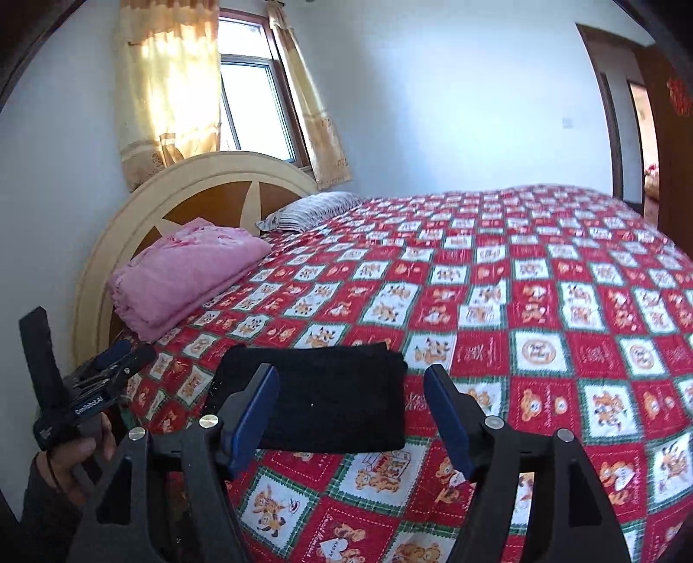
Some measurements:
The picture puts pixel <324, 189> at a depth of 187 centimetres.
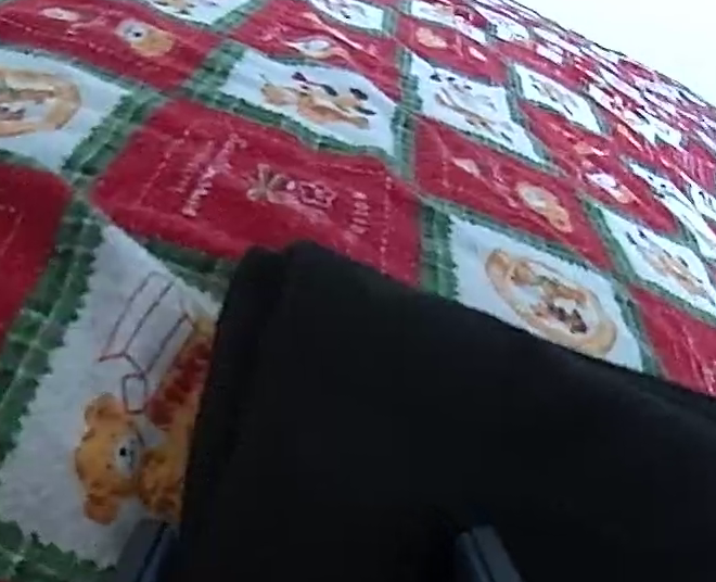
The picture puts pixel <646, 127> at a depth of 62 centimetres.
